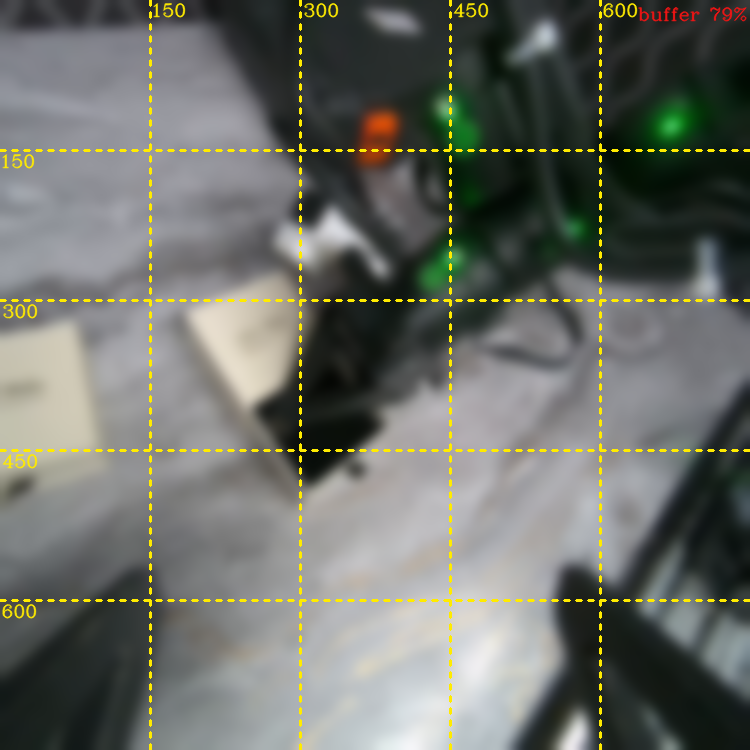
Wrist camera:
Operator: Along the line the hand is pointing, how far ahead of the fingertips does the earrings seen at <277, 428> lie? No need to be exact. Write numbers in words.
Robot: sixteen centimetres
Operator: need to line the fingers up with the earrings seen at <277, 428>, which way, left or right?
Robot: left
